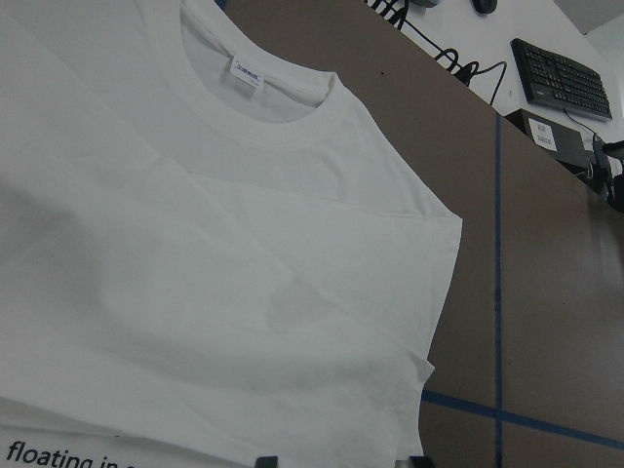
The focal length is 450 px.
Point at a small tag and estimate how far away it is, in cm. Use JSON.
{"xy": [241, 70], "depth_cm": 37.6}
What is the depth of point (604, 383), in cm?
63.5
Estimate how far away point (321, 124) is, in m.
0.419
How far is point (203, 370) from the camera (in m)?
0.295
